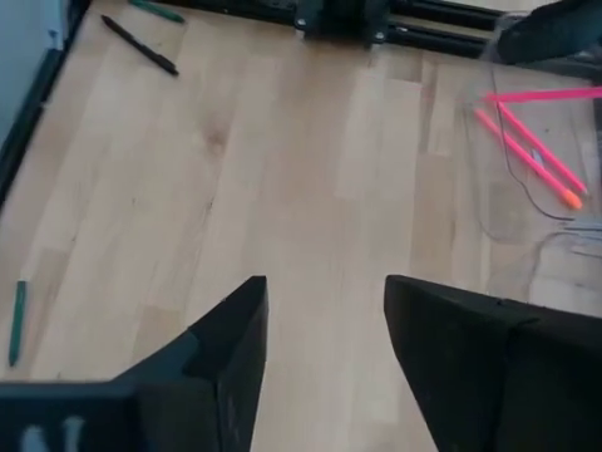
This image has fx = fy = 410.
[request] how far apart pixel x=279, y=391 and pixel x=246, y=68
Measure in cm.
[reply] about 40.6 centimeters
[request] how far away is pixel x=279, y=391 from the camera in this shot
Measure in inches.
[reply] about 16.5 inches
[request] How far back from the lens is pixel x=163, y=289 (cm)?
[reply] about 43.9 centimeters
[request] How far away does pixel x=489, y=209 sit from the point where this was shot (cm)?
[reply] about 50.6 centimeters
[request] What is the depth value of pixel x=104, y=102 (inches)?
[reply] about 19.8 inches
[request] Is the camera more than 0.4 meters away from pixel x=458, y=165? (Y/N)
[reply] Y
